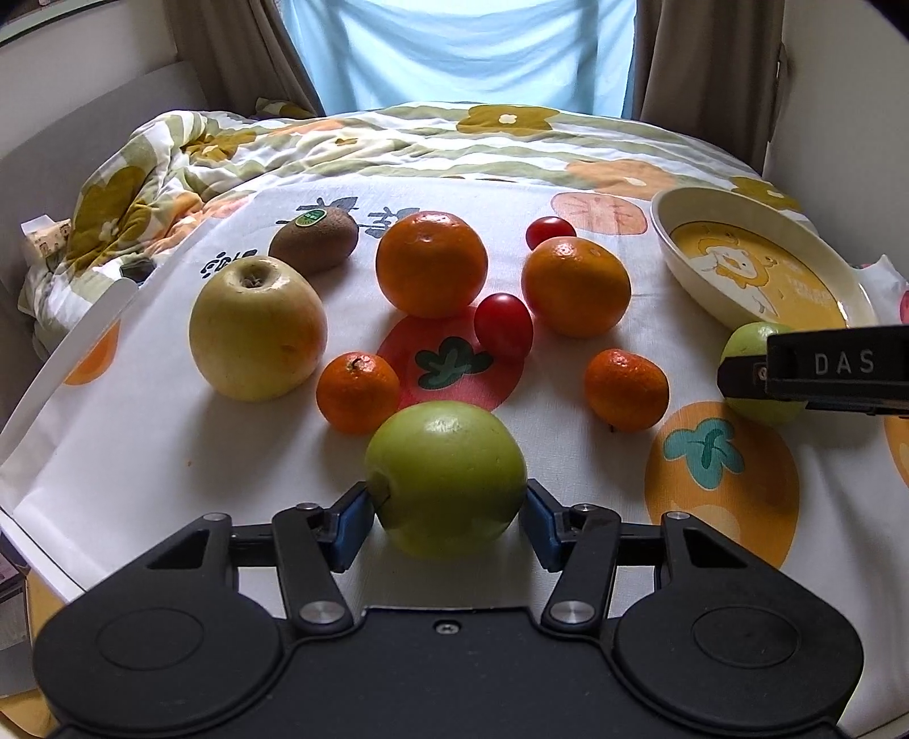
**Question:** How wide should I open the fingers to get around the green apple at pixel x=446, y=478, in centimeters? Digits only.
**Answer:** 4.8

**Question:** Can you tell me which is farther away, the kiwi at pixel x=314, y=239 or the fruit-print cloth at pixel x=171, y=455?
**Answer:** kiwi

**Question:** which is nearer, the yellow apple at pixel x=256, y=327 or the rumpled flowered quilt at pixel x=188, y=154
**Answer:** yellow apple

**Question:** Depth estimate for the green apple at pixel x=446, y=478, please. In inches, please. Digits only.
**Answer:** 4.7

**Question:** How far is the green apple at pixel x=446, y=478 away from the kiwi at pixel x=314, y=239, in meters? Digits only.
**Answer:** 0.202

